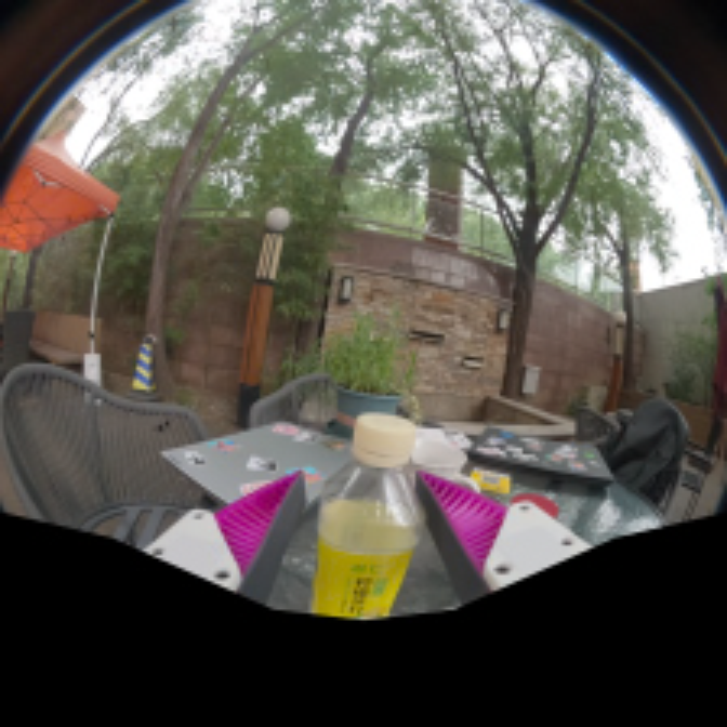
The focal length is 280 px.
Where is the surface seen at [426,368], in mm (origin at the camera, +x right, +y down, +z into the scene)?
(798, 82, 3621)

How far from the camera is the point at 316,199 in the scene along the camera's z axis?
9.108 ft

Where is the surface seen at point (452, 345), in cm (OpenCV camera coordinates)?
(116.8, -21.9, 366.3)

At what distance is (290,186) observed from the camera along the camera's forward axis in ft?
8.81

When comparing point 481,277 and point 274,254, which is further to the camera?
point 481,277

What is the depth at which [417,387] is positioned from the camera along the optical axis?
3615 mm

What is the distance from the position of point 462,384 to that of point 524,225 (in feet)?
8.69

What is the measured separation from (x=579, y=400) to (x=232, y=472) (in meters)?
5.54

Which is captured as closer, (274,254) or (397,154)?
(274,254)

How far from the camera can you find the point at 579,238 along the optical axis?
12.492 ft

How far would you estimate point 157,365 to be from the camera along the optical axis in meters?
2.42

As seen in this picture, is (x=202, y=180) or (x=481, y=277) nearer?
(x=202, y=180)

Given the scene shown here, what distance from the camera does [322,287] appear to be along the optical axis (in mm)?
3062

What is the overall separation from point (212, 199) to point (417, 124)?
9.948 feet

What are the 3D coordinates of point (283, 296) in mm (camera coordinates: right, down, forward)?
(-860, -689, 2871)

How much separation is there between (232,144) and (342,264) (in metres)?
2.26

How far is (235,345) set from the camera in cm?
305.4

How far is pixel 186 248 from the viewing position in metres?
2.62

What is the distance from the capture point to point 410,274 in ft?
11.56

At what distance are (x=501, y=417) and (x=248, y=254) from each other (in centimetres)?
361.6

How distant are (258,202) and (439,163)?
273.6cm
